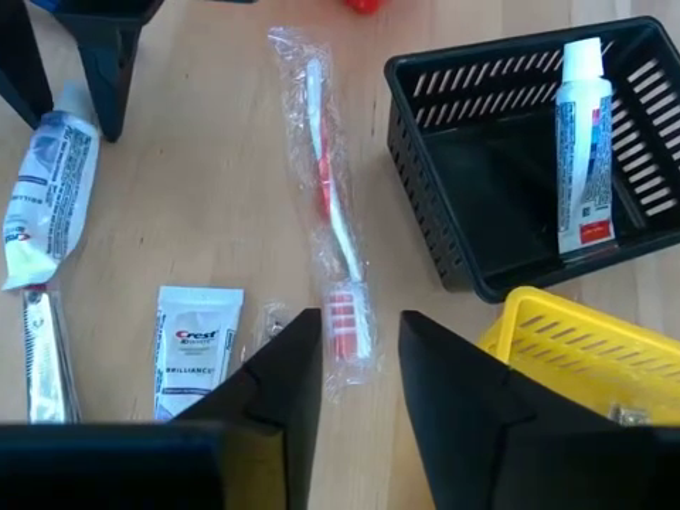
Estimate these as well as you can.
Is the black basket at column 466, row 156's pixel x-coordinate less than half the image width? No.
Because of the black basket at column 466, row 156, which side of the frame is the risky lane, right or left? Right.
